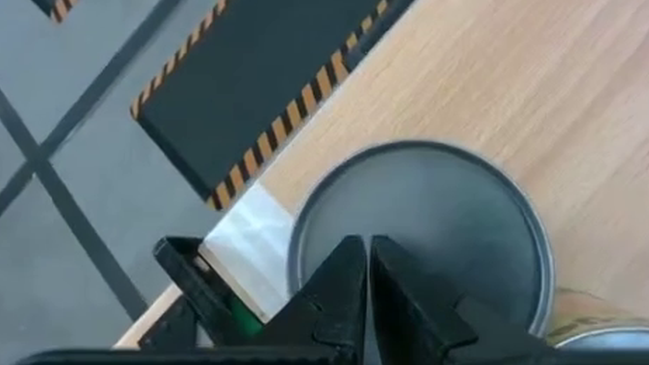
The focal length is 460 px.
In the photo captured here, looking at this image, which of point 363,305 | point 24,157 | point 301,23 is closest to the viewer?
point 363,305

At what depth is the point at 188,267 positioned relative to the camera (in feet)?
0.69

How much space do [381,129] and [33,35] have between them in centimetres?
190.6

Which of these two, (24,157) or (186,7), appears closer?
(186,7)

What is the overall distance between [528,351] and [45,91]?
6.256 ft

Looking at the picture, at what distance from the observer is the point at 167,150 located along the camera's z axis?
1421 mm

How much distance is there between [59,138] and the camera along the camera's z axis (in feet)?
5.17

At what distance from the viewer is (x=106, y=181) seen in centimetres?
149.0

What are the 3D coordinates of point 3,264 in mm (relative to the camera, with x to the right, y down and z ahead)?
(-1124, 288, 1587)

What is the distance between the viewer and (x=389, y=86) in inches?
8.71

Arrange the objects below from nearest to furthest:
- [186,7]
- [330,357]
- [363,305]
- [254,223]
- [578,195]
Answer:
[330,357]
[363,305]
[578,195]
[254,223]
[186,7]

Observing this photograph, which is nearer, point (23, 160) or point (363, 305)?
point (363, 305)

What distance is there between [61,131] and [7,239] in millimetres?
427

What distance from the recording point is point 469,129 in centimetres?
20.6

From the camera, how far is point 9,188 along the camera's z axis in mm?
1622

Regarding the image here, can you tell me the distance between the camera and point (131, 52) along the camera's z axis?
152.2cm

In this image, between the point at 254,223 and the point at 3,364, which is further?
the point at 3,364

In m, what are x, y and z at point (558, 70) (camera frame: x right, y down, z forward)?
(0.103, -0.049, 0.198)

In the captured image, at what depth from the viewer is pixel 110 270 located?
4.732 ft

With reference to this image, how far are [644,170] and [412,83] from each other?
104 millimetres

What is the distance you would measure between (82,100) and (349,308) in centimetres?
174.5

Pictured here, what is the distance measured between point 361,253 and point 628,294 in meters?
0.14

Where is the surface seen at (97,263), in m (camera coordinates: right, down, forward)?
(-0.729, 0.259, 1.462)
